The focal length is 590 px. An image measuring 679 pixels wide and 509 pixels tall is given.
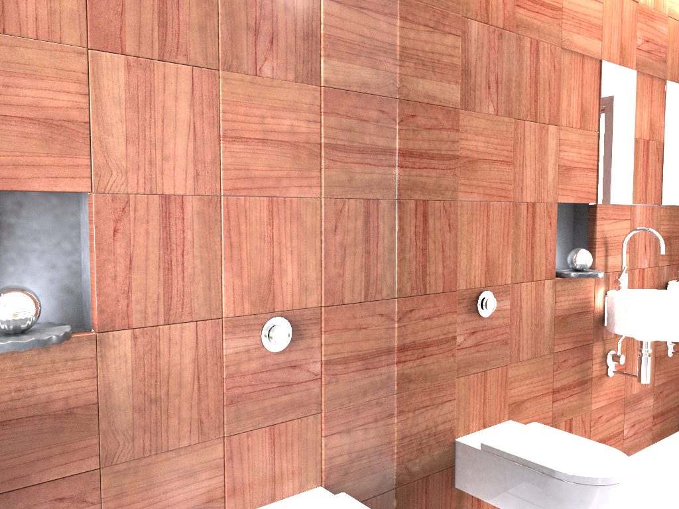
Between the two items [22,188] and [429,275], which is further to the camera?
[429,275]

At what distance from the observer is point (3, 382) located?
4.04 feet

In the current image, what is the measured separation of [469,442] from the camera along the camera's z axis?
1.69m

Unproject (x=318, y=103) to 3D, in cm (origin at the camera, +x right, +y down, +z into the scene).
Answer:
(-6, -43, 168)

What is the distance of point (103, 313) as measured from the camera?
1.35 meters

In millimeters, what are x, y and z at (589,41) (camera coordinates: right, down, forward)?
(576, -491, 1354)

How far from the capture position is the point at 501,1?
1.54 meters

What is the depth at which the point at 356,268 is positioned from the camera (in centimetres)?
179

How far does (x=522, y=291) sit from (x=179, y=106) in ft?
3.22

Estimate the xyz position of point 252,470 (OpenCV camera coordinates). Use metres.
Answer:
(-0.24, 0.59, 1.61)

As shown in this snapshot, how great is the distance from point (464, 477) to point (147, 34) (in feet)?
4.77

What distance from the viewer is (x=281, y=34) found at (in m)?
1.59

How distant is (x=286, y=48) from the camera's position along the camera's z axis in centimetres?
160

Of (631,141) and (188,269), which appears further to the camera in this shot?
(188,269)

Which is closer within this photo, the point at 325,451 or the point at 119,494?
the point at 119,494

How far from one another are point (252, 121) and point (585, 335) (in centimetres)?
99

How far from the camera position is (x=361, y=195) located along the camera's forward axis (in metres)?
1.79

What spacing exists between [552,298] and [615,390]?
25cm

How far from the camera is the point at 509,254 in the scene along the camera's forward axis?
1551 mm

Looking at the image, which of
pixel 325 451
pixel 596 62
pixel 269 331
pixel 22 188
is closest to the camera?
pixel 22 188

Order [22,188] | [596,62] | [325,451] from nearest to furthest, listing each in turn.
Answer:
[22,188] → [596,62] → [325,451]

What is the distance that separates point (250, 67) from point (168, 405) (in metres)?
0.89

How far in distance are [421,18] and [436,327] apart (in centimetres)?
93
